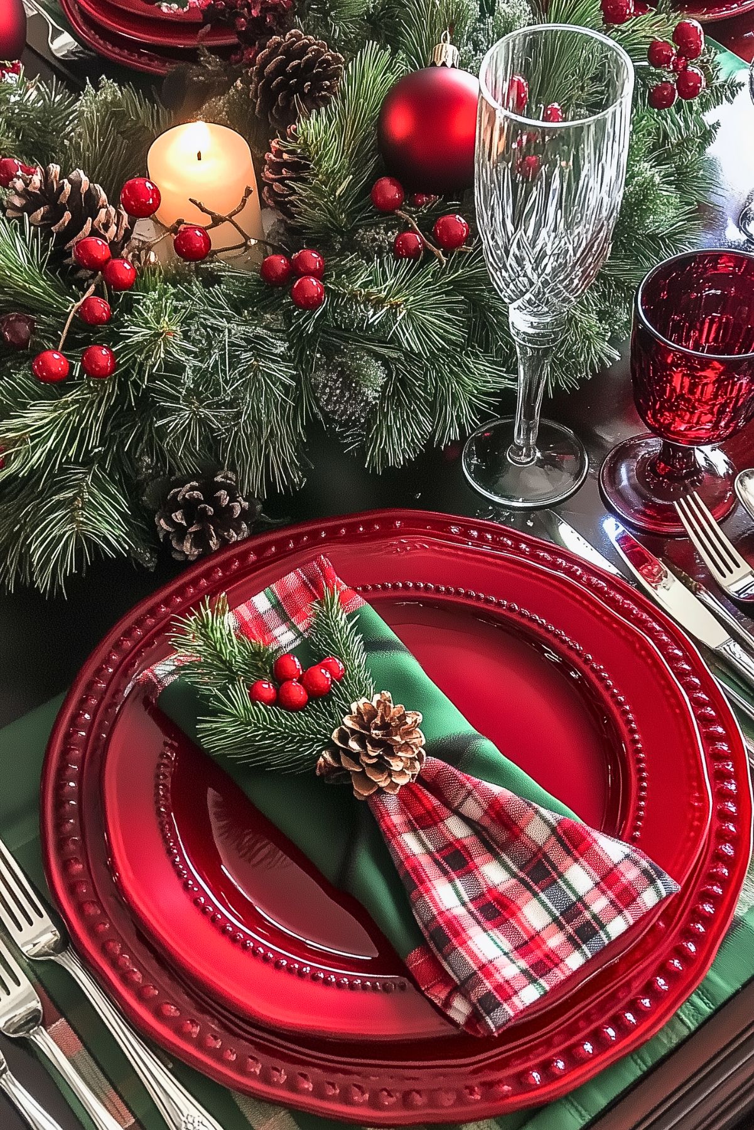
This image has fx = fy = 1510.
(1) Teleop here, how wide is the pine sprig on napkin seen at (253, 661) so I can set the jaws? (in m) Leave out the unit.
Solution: 0.082
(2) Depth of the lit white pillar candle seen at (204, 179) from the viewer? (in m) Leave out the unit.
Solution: 0.773
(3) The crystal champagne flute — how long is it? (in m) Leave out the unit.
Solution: 0.227
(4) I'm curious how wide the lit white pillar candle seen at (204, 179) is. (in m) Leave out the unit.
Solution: 0.072
